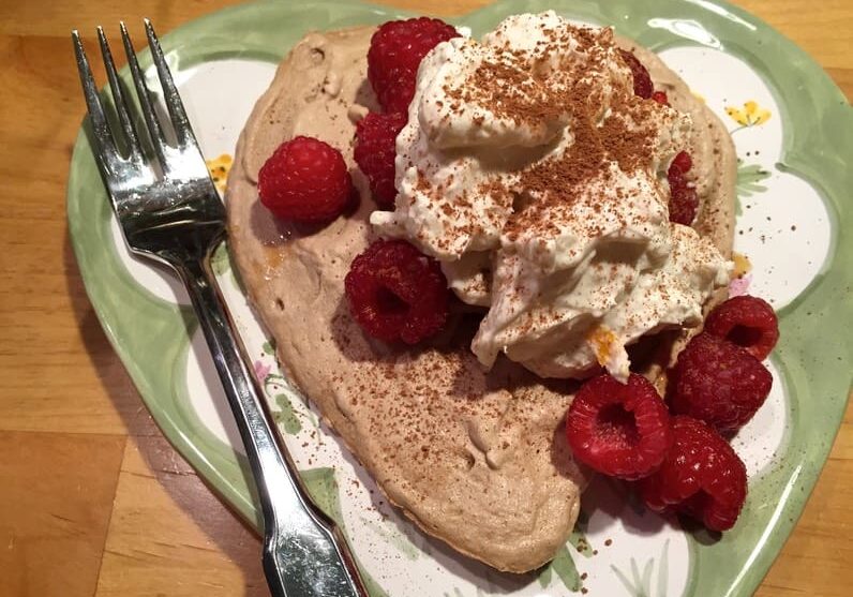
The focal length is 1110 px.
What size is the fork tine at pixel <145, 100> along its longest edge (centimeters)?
3.9 cm.

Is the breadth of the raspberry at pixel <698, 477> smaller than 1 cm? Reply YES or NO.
NO.

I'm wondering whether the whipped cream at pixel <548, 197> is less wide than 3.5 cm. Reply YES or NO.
NO.

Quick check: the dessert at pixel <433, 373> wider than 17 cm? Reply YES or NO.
NO.

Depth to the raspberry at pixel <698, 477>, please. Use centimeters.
24.0 cm.

